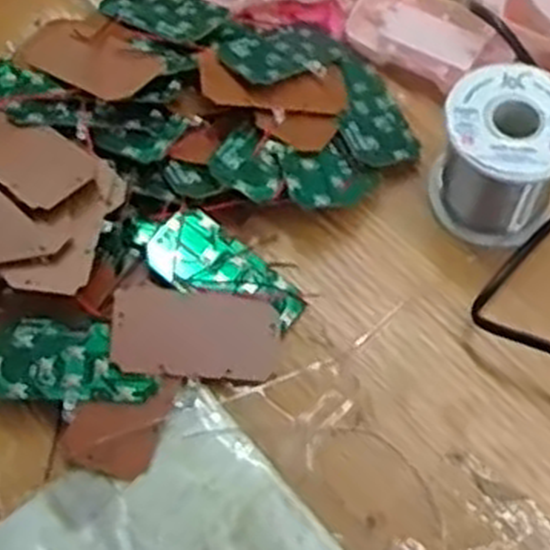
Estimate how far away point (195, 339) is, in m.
0.42
